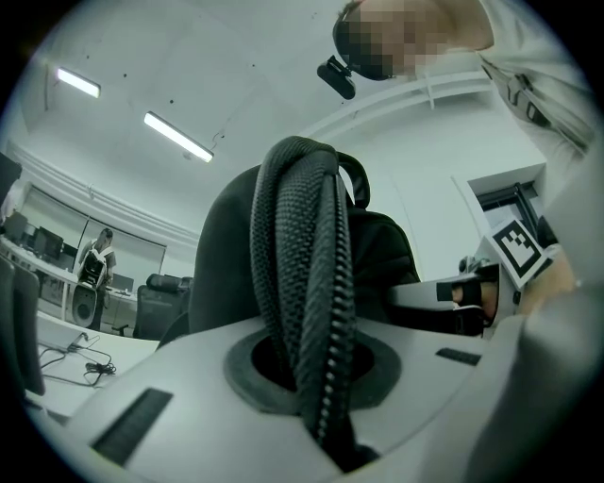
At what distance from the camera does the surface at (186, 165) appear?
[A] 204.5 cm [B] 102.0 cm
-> A
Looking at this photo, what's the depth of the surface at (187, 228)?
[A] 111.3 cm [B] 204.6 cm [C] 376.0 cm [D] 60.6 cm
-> B
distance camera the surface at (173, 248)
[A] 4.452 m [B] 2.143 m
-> B
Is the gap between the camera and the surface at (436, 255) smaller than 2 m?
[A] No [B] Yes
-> B
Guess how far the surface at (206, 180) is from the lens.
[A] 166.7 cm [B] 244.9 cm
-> B
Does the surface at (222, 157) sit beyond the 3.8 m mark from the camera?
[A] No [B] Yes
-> A
